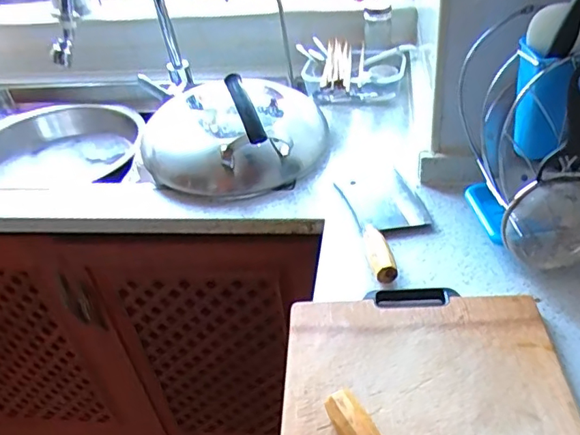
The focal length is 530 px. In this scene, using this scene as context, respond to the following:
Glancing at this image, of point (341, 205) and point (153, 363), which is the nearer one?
point (341, 205)

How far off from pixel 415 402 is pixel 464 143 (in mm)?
411

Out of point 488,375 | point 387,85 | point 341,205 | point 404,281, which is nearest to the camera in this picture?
point 488,375

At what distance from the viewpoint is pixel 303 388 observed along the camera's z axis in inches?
20.89

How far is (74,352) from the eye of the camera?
3.591 ft

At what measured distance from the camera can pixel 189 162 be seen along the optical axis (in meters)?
0.860

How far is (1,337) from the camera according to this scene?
1.094m

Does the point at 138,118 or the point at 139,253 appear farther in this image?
the point at 138,118

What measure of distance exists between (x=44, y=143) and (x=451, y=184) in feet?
2.944

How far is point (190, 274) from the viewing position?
886 millimetres

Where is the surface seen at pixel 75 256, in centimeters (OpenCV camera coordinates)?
(-34.1, 6.3, 88.0)

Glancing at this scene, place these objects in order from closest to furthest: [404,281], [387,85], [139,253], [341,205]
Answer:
1. [404,281]
2. [341,205]
3. [139,253]
4. [387,85]

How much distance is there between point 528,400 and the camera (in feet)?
1.606

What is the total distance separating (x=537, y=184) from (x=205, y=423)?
881 millimetres

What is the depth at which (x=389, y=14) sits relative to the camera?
1.123 m

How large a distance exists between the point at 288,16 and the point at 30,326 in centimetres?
81.5

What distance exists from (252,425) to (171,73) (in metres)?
0.777

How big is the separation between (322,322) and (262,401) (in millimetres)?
581

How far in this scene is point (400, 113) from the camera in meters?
1.032

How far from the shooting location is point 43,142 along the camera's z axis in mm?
1224

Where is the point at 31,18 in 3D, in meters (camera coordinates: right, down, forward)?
(-0.579, -0.448, 1.256)

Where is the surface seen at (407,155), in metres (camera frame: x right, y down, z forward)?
(0.229, -0.120, 1.026)
